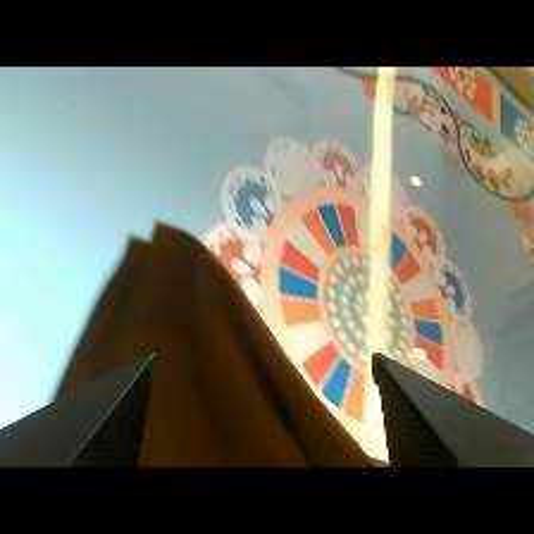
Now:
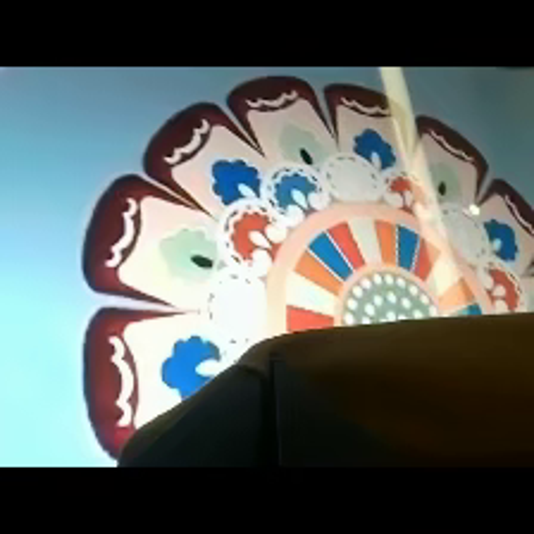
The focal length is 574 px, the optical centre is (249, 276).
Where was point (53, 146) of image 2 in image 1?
out of view
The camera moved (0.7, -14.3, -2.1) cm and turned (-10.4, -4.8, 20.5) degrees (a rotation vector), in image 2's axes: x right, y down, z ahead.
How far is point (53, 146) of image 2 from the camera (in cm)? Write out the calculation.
In image 1: out of view, so can't triangulate
Depth by eye ≈ 39.5 cm
